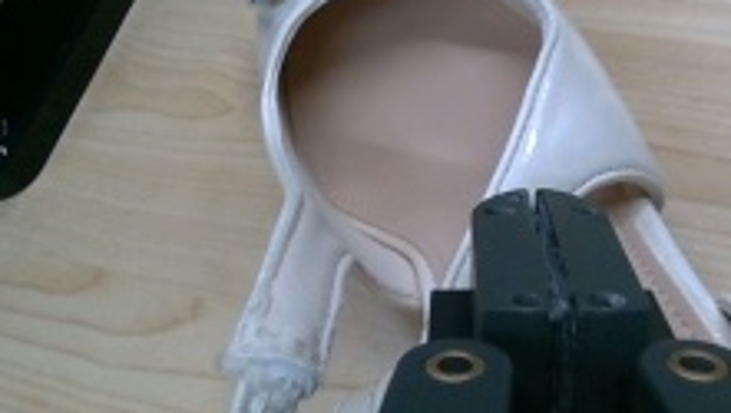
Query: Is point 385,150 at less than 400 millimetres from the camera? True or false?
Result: true
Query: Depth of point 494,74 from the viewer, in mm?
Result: 163 millimetres, roughly.
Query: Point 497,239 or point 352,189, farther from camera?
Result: Point 352,189 is the more distant one.
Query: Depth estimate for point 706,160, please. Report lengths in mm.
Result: 165 millimetres.
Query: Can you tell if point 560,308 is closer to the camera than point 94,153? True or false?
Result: true
